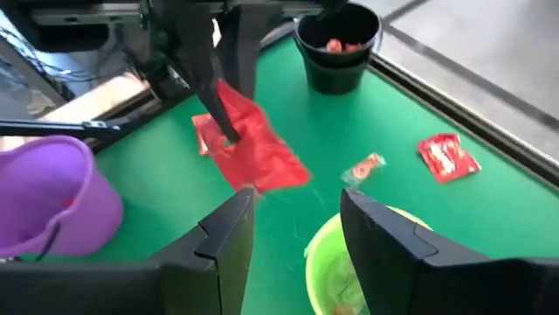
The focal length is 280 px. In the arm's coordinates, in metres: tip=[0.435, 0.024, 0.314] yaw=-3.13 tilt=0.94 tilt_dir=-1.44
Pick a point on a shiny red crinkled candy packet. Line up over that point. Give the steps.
Shiny red crinkled candy packet: at (451, 163)
Where the gripper would land: (324, 296)
Error right in the picture ≈ 0.214 m
Error up in the picture ≈ 0.188 m
Picture right, in the arm's axes = (cos(yaw), sin(yaw)) = (cos(-3.13), sin(-3.13)) = (-1.000, -0.012)
Picture up, in the arm's axes = (-sin(yaw), cos(yaw)) = (0.012, -1.000)
Move = error right * picture right + error up * picture up = 0.214 * (-1.000, -0.012) + 0.188 * (0.012, -1.000) = (-0.212, -0.191) m
Goal = tip + move = (0.435, 0.024) + (-0.212, -0.191) = (0.223, -0.167) m
Distance to move = sqrt((-0.212)^2 + (-0.191)^2) = 0.285 m
Lined up before the move (within 0.02 m)? 0.285 >= 0.02, so no
